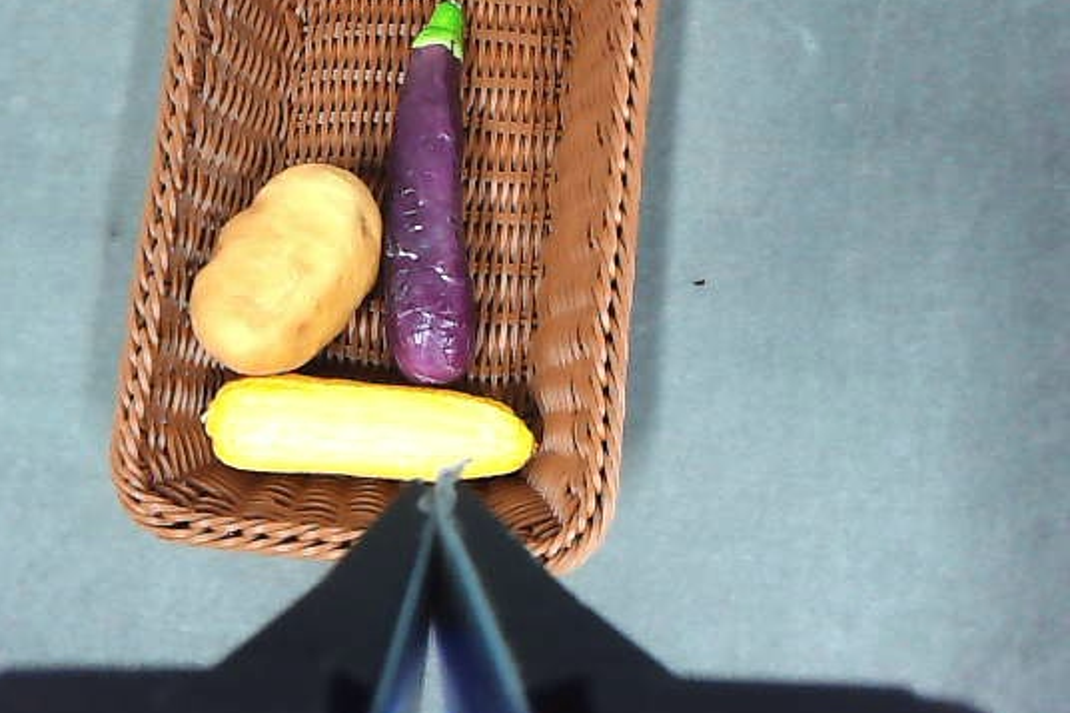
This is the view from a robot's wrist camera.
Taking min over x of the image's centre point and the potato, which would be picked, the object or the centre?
the object
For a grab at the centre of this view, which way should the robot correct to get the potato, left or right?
left
